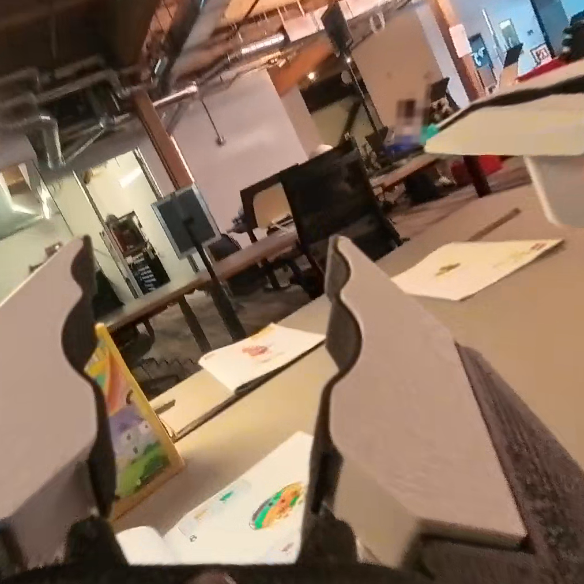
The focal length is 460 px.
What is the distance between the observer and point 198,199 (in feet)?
7.155

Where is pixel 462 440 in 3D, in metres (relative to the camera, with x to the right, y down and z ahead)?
(0.025, 0.023, 0.078)

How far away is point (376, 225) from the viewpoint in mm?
2470

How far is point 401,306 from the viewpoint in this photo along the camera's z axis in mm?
107

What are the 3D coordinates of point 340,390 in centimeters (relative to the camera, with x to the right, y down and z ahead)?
(0.7, 1.7, 8.4)

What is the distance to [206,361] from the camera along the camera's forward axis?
0.631 m

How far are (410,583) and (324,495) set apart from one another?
0.085 ft

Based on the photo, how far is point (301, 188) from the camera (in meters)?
2.216

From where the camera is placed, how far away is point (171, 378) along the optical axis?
10.067 ft

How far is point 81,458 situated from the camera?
0.065 metres

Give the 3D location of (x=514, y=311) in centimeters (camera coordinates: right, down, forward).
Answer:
(17.7, 1.6, 42.1)

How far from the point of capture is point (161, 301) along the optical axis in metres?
2.316

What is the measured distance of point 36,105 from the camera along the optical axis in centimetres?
429.6
